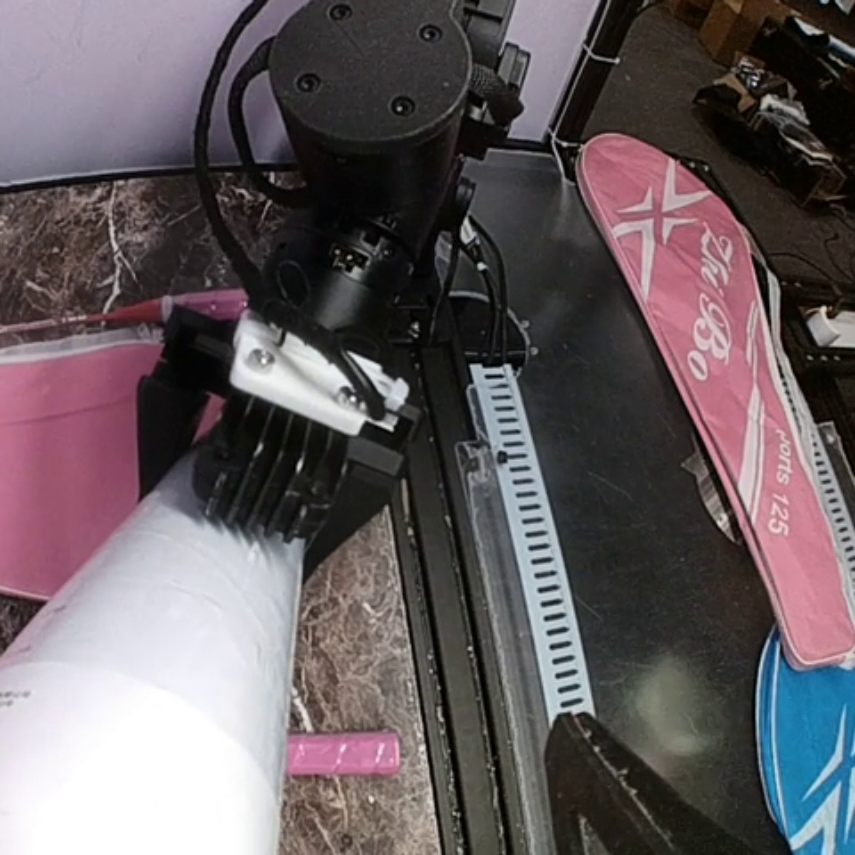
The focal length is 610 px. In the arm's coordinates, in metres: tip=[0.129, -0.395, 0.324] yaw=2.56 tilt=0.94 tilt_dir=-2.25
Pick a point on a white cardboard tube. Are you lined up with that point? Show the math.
White cardboard tube: pixel (127, 725)
Spot straight below the gripper: (299, 747)
Offset right in the picture ≈ -0.035 m
Offset up in the picture ≈ 0.003 m
Picture right, in the arm's axes = (cos(yaw), sin(yaw)) = (cos(2.56), sin(2.56)) = (-0.836, 0.549)
Picture up, in the arm's axes = (-sin(yaw), cos(yaw)) = (-0.549, -0.836)
Move = offset right × picture right + offset up × picture up = -0.035 × (-0.836, 0.549) + 0.003 × (-0.549, -0.836) = (0.028, -0.022) m
Goal = tip + move = (0.129, -0.395) + (0.028, -0.022) = (0.157, -0.417) m
Distance to move = √(0.028² + (-0.022)²) = 0.036 m
Lined up (within 0.02 m)? 0.036 ≥ 0.02, so no
